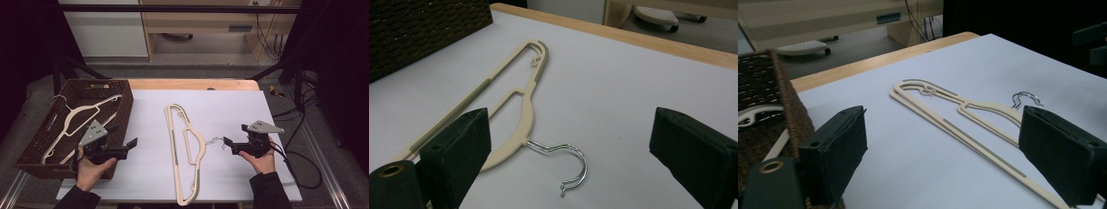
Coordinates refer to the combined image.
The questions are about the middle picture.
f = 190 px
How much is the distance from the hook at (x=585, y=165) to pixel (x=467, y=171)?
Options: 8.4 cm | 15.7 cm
15.7 cm
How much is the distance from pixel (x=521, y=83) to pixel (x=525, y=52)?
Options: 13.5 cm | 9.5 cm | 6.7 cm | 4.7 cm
9.5 cm
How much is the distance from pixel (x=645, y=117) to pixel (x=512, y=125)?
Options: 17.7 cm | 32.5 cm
17.7 cm
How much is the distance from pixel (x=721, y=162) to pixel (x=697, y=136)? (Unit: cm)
1.1 cm
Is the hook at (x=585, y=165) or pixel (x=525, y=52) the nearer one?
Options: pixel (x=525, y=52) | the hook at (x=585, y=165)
the hook at (x=585, y=165)
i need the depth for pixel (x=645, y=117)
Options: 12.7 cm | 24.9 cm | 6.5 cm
24.9 cm
